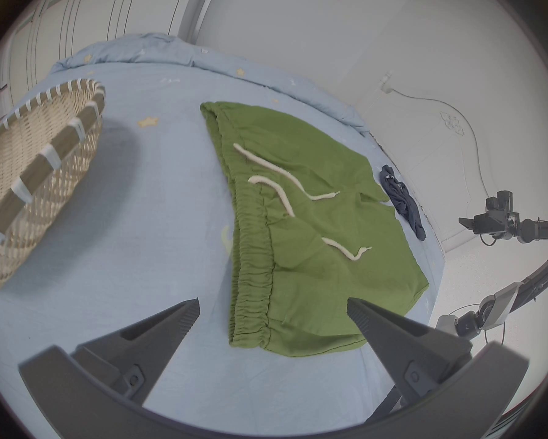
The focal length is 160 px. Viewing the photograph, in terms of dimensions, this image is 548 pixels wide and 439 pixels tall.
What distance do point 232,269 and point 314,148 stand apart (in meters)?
0.321

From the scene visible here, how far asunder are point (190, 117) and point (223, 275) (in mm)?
262

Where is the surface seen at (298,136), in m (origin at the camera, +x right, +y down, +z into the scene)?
(0.057, -0.187, 0.332)

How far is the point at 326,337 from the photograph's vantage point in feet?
0.431

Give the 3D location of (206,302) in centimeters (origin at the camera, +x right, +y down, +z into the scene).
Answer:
(-5.6, 7.0, 11.7)

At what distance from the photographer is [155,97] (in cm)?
21.4

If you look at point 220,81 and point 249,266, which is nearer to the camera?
point 249,266

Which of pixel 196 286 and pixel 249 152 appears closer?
pixel 196 286

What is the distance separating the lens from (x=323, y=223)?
205 millimetres

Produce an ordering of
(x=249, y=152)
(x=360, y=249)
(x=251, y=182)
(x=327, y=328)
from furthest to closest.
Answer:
(x=360, y=249), (x=249, y=152), (x=251, y=182), (x=327, y=328)

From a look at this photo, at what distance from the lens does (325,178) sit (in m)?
0.269

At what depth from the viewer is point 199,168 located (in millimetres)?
180

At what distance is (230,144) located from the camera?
0.617ft

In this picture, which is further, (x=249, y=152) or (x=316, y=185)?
(x=316, y=185)

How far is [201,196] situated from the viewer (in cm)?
16.3

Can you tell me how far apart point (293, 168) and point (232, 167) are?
0.316ft

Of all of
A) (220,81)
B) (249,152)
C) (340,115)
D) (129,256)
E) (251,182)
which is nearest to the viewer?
(129,256)

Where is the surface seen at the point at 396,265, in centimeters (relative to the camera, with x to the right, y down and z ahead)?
(25.7, 9.4, 27.7)

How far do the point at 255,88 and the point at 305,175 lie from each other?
1.518 feet

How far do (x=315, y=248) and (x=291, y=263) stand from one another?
0.090 ft

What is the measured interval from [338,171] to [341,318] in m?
0.303

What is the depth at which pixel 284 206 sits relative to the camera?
0.186 m

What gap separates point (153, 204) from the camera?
13.3cm
